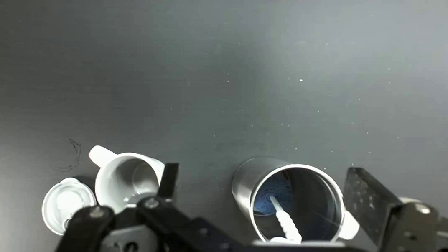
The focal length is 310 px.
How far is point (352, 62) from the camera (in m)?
0.51
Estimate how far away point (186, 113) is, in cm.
52.0
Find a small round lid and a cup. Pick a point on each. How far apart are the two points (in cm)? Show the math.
Small round lid: at (69, 196), depth ≈ 50.7 cm
Cup: at (129, 176), depth ≈ 49.8 cm
Gap across the image ≈ 10.6 cm
Depth gap = 50.7 − 49.8 = 0.9 cm
Distance = √(gap across the image² + depth gap²) = √(10.6² + 0.9²) = 10.6 cm
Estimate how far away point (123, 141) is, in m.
0.52
